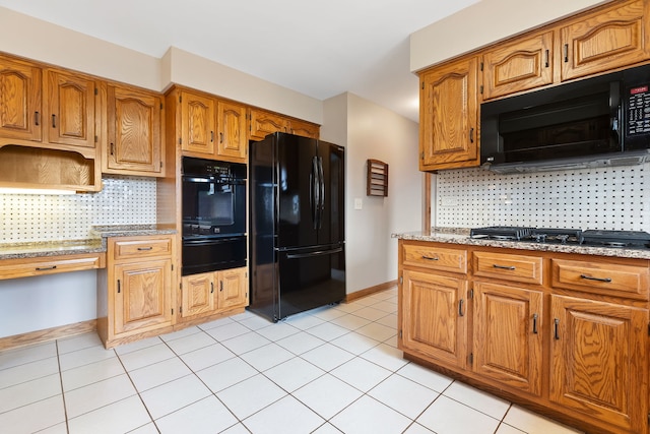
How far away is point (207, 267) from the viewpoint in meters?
2.91

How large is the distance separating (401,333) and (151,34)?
3151 mm

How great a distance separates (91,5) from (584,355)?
376 centimetres

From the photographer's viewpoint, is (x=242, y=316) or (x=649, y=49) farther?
(x=242, y=316)

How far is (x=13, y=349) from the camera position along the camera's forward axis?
2.36 meters

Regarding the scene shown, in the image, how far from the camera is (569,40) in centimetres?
171

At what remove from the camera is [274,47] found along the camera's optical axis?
2637mm

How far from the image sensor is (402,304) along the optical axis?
7.07ft

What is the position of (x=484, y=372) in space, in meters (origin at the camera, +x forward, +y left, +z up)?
(1.76, -0.97, -0.94)

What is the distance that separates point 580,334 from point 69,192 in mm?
3888

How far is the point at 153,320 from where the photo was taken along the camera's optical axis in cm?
258

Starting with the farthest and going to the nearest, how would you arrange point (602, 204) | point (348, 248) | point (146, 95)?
point (348, 248), point (146, 95), point (602, 204)

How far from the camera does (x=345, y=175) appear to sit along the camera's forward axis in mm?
3551

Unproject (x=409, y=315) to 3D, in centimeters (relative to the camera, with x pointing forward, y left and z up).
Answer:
(212, -62, -72)

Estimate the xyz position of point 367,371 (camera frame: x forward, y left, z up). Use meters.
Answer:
(2.04, -0.30, -1.08)

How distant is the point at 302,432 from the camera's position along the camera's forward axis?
148 cm

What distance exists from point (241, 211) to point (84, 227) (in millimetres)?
1427

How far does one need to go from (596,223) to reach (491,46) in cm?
134

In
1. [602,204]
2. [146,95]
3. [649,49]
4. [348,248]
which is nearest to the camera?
[649,49]

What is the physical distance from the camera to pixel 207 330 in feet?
9.02

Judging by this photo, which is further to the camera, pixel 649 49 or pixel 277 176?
pixel 277 176

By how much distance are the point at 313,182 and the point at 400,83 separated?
154 cm

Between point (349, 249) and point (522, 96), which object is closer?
point (522, 96)
